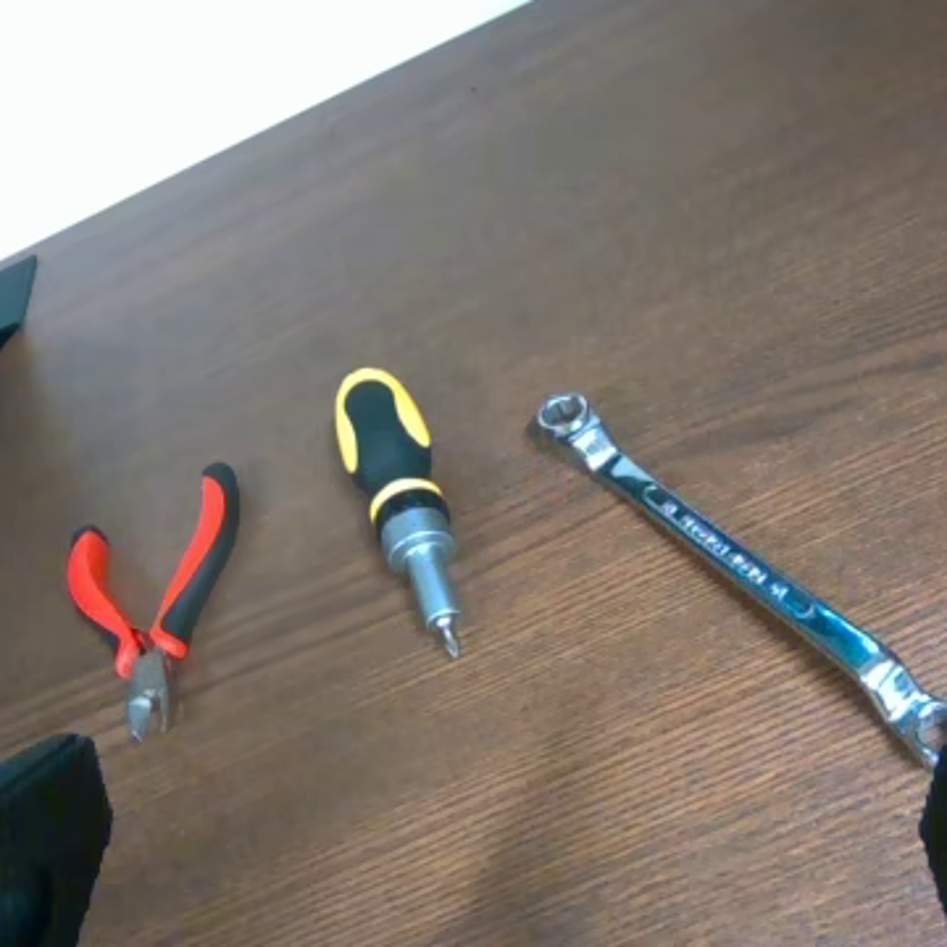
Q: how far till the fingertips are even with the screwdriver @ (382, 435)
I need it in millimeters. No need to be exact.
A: 197 mm
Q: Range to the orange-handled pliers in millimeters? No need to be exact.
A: 291 mm
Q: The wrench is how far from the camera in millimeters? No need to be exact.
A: 200 mm
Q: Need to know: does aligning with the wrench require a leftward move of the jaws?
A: no
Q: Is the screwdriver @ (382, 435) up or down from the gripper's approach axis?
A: down
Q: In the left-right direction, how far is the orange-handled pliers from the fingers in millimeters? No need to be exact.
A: 126 mm to the left
